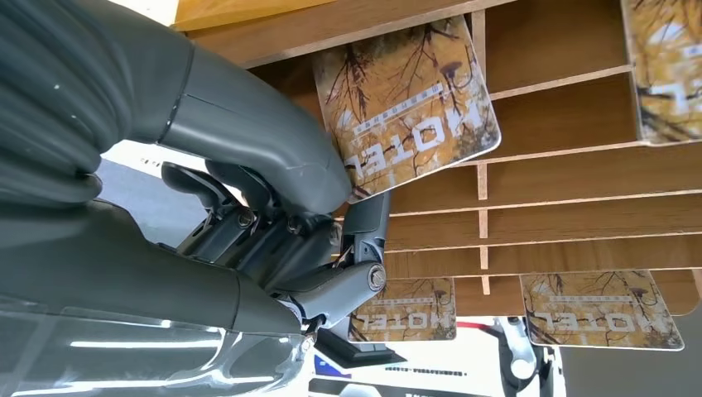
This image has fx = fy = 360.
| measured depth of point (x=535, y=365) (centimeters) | 168 |
